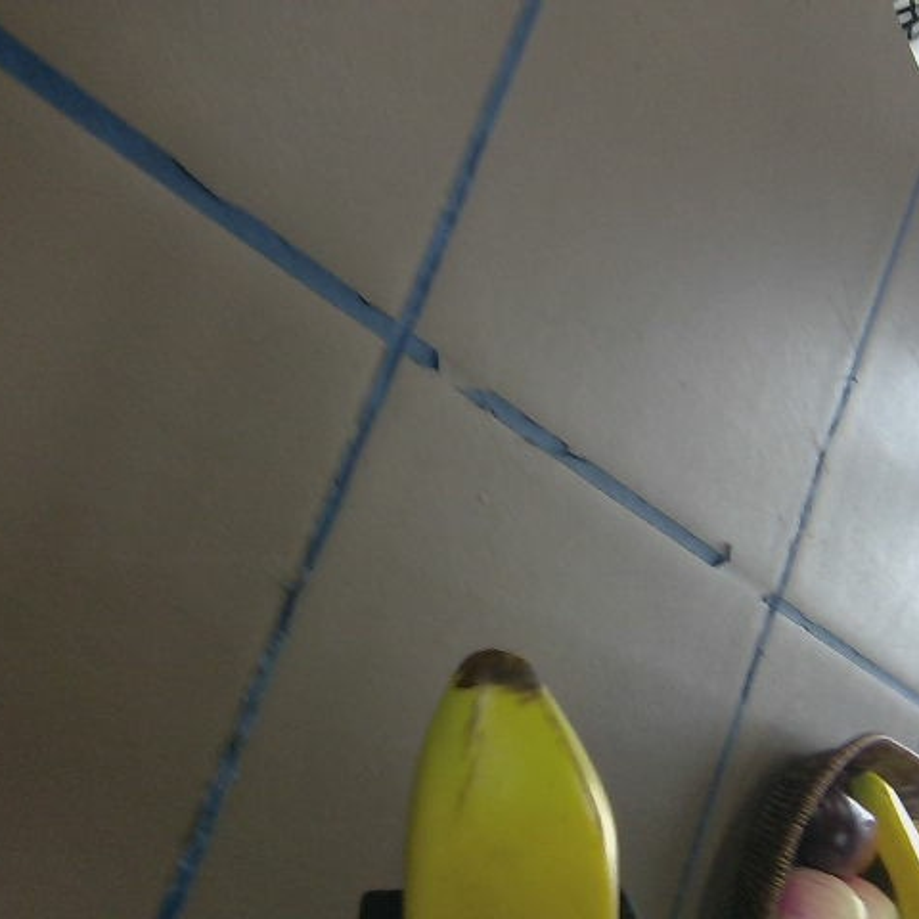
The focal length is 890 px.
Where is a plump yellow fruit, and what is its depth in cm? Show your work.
Location: (512, 833)
Edge pixels: (416, 784), (602, 784)
Span in pixels = 602 − 416 = 186 px
Real span ≈ 3.0 cm
Distance = focal length × real span / span in pixels = 890 × 3.0 / 186 = 14.4 cm
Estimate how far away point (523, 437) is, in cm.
43.2
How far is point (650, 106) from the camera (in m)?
0.454
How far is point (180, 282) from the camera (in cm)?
30.5
